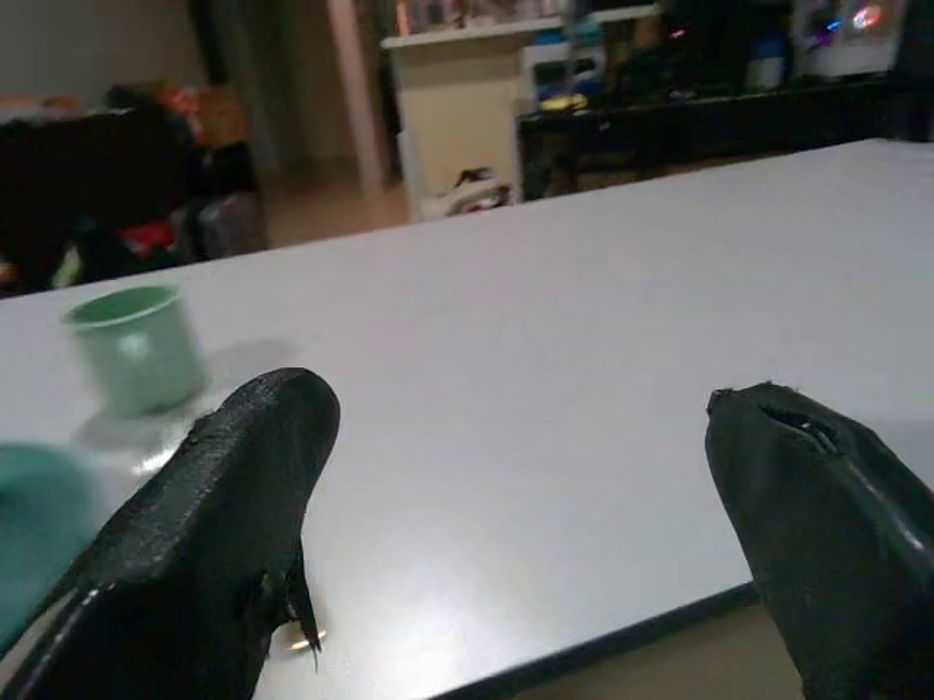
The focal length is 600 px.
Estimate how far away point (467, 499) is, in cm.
29.3
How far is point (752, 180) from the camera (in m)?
0.841
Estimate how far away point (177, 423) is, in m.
0.381
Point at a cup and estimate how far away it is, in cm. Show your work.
Pixel: (137, 346)
Edge pixels: (88, 368), (191, 333)
Size in pixels = sqrt((191 - 88)**2 + (368 - 333)**2) = 109 px
True size ~ 6.5 cm
Depth = focal length * true size / size in pixels = 600 * 6.5 / 109 = 35.8 cm
